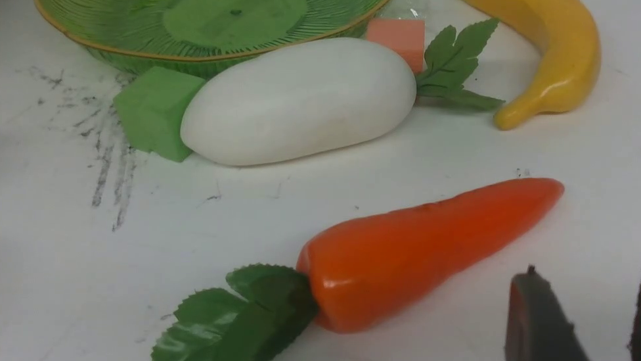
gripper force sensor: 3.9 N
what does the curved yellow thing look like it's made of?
it looks like shiny molded plastic, like a toy.
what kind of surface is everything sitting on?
it's all on a plain white surface with some dark scuff marks on it.
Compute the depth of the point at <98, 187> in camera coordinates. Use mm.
321 millimeters
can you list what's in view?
fake carrot, white radish, banana, green dish, green and orange blocks
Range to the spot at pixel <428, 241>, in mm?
237 millimeters
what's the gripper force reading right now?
3.9 N
